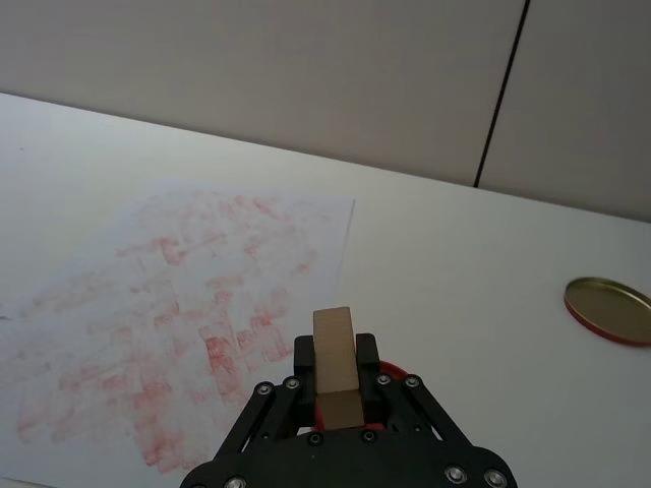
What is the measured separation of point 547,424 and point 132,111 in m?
0.594

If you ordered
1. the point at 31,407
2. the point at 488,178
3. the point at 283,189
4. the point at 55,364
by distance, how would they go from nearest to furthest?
the point at 31,407 → the point at 55,364 → the point at 283,189 → the point at 488,178

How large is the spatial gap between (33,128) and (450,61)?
20.12 inches

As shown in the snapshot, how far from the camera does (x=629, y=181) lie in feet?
1.393

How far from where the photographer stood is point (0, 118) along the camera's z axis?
52.1cm

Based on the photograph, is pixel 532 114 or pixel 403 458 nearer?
pixel 403 458

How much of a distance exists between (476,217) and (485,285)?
0.106 metres

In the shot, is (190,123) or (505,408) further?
(190,123)

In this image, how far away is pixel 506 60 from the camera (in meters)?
0.404

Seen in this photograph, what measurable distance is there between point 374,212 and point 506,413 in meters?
0.218

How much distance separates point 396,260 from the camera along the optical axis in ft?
1.104

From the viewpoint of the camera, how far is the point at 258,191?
1.355ft

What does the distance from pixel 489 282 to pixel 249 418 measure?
25.3 centimetres

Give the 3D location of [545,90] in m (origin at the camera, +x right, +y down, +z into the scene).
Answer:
(0.224, -0.158, 0.408)

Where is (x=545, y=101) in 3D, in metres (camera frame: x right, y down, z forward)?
(0.227, -0.149, 0.412)

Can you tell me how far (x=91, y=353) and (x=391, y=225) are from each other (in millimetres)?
261

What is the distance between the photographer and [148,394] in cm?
21.5

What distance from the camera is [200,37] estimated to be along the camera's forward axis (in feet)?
1.561

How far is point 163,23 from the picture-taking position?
482mm

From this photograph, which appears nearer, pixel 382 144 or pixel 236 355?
pixel 236 355

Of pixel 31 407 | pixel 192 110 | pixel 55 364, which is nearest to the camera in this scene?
pixel 31 407

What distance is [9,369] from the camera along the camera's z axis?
22.2cm

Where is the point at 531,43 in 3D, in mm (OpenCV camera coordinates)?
(201, -198, 390)
